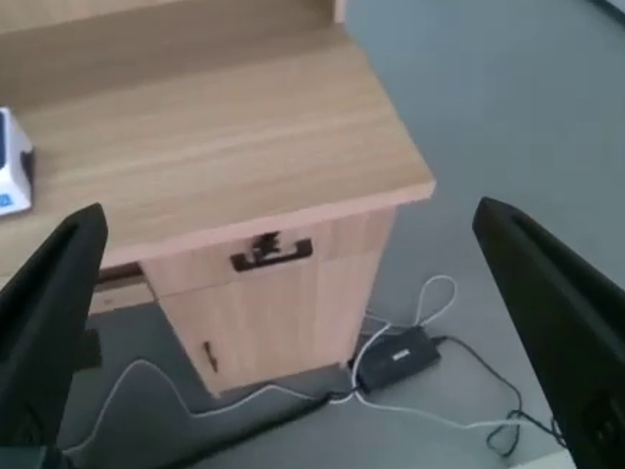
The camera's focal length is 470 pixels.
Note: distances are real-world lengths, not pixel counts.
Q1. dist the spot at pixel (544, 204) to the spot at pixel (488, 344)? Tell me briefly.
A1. ~0.56 m

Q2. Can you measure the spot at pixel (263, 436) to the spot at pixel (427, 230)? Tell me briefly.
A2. Looks like 0.78 m.

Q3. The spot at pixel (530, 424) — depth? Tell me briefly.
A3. Depth: 1.23 m.

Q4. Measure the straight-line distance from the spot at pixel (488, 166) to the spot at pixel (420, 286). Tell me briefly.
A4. approx 0.54 m

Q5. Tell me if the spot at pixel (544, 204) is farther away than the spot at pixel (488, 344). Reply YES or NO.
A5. YES

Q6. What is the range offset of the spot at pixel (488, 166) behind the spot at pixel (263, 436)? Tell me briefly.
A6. Estimated 0.52 m.

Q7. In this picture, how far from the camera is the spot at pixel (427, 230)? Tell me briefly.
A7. Estimated at 1.50 m.

